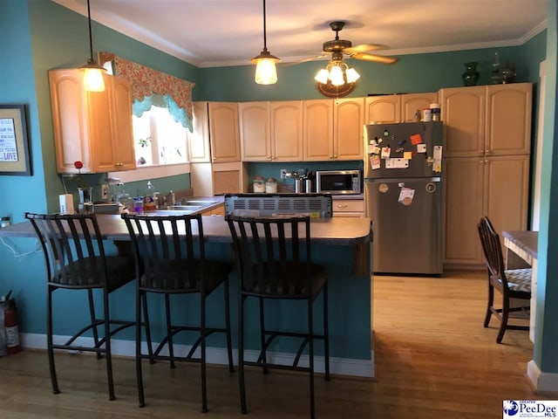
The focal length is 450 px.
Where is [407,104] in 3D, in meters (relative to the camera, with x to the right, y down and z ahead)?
(1.42, -1.16, 4.97)

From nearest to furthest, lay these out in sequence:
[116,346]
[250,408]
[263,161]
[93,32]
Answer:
[250,408]
[116,346]
[93,32]
[263,161]

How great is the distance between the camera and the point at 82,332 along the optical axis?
281 centimetres

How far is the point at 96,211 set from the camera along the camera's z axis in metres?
3.50

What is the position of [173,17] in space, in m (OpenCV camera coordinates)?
(-0.88, -1.61, 3.77)

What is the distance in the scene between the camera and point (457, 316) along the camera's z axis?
12.1 ft

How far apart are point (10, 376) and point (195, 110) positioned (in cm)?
339

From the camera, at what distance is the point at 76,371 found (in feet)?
9.49

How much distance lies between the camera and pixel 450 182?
486cm

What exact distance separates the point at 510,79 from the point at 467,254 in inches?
74.5

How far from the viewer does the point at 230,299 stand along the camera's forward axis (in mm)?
2871

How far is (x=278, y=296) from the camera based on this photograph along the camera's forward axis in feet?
7.54

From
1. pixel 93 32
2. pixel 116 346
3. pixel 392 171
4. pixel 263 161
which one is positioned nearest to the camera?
pixel 116 346

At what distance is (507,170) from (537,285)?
250cm

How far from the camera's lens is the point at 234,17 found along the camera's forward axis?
3.79 metres

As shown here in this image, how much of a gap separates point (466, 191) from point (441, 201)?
1.37 feet

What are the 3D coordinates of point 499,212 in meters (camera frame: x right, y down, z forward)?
(2.35, 0.03, 4.82)

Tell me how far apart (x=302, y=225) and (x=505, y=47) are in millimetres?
3892

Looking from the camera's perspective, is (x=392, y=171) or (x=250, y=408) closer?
(x=250, y=408)

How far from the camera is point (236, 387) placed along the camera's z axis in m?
2.68

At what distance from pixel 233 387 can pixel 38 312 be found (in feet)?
5.08

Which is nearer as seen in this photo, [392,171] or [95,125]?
[95,125]
